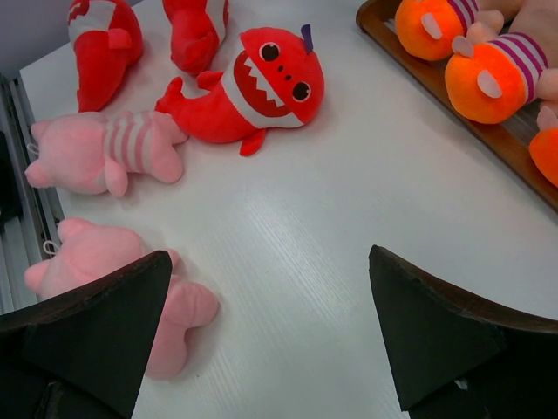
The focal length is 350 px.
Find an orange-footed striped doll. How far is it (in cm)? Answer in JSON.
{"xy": [497, 73], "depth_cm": 31.9}
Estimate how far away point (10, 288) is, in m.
0.43
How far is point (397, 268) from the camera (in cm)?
11.4
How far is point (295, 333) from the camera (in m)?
0.34
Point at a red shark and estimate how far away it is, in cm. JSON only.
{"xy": [272, 86], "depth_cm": 39.8}
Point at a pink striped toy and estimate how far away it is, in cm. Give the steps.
Pixel: (90, 152)
Edge pixels: (39, 156), (176, 152)
Span in pixels = √((176 − 39)² + (156 − 152)²) = 137 px
True span ≈ 16.4 cm
Distance from the camera = focal length × true span ÷ span in pixels = 350 × 16.4 ÷ 137 = 41.9 cm
